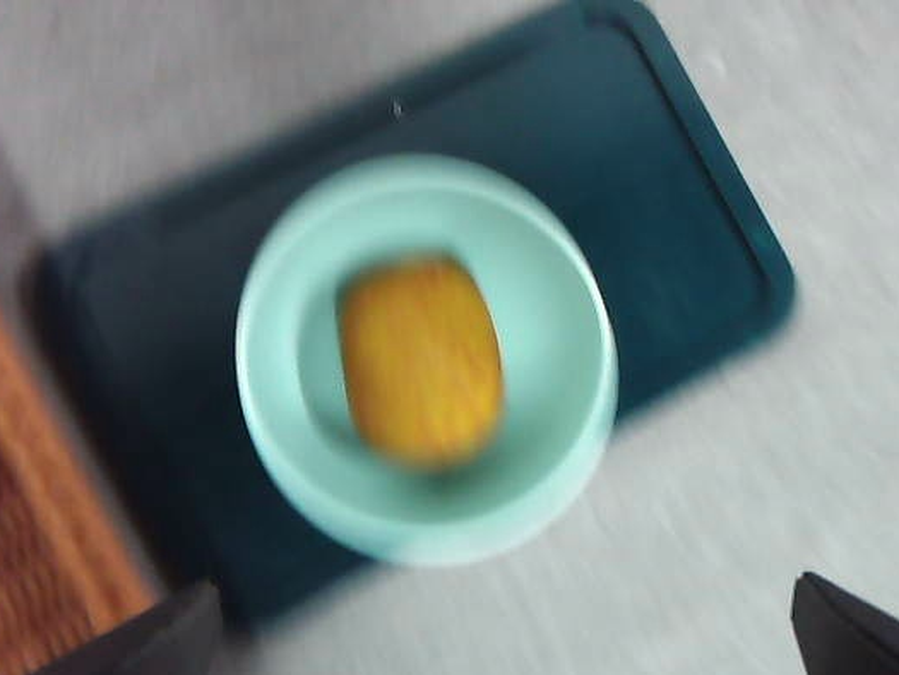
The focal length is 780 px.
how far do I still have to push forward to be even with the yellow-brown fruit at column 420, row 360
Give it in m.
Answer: Roughly 0.148 m.
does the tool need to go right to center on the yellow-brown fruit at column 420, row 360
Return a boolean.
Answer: False
